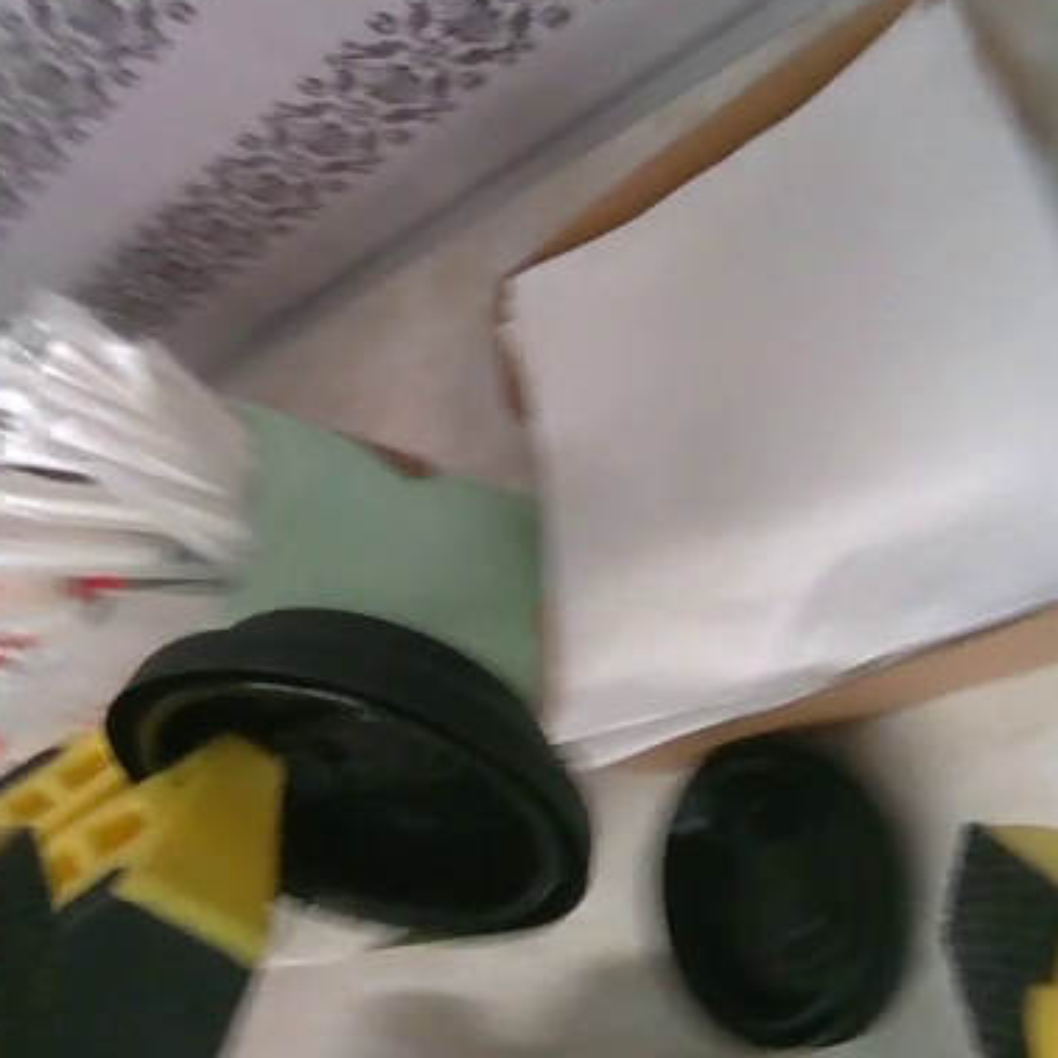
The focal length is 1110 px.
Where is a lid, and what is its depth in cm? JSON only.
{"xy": [782, 871], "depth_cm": 34.6}
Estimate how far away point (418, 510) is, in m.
0.424
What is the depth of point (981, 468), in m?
0.307
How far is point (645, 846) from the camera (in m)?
0.410
